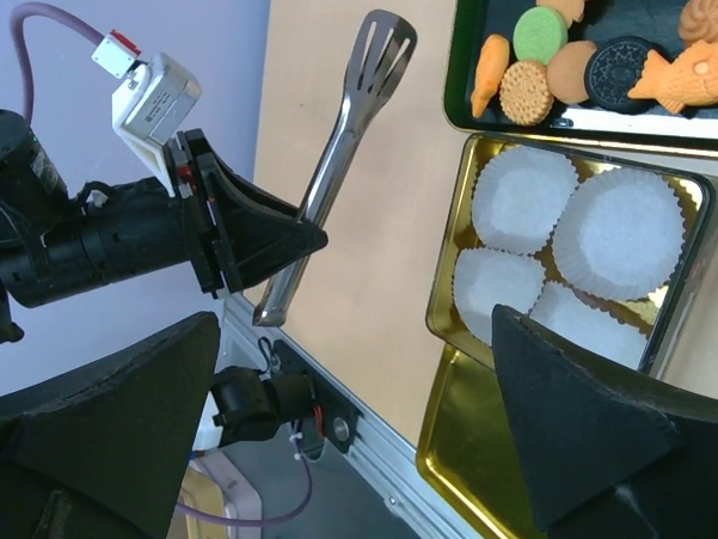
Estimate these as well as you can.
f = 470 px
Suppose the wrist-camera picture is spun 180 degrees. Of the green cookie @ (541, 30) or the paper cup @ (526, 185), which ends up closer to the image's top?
the paper cup
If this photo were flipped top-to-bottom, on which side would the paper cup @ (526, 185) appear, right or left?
right
